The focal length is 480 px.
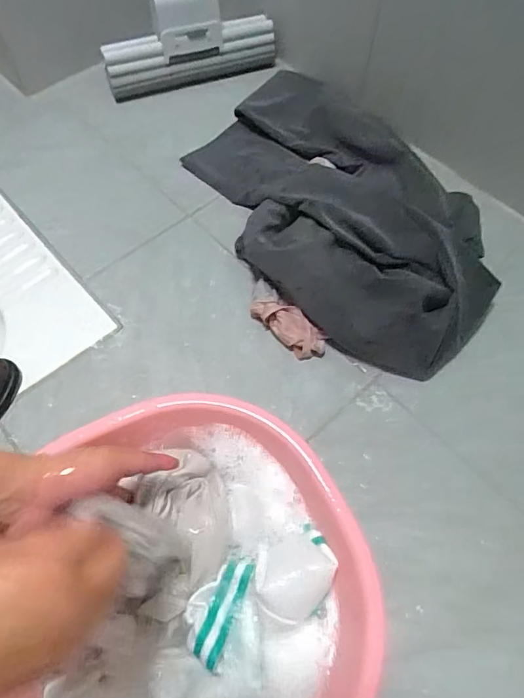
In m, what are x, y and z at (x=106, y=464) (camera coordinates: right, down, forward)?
(-0.125, 0.093, 0.385)

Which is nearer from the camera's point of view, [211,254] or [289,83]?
[211,254]

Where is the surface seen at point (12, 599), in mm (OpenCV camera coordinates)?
(-141, 141, 270)

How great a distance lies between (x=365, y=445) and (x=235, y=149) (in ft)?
1.90

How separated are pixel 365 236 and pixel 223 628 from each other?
20.39 inches

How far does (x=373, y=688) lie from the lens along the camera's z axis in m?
0.38

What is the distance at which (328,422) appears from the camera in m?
0.61

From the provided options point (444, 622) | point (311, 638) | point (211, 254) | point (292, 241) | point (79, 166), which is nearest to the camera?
point (311, 638)

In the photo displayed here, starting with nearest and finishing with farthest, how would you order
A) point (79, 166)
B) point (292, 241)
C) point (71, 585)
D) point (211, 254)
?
point (71, 585), point (292, 241), point (211, 254), point (79, 166)

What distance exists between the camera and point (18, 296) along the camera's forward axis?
0.70 metres

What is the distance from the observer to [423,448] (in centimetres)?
59.4

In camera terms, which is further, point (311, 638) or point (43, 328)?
point (43, 328)

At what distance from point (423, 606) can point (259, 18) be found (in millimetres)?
980

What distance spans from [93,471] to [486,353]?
0.54 meters

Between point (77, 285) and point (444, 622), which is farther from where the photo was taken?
point (77, 285)

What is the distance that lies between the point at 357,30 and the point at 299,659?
0.92 metres

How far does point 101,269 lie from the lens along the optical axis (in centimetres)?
74.8

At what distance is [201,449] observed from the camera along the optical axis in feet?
1.65

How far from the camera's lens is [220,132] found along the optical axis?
87.1 cm

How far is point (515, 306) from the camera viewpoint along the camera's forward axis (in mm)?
702

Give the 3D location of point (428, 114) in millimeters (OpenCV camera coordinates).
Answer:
(347, -489, 994)

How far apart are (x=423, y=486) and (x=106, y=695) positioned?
0.39 metres

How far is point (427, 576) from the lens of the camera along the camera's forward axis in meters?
0.52
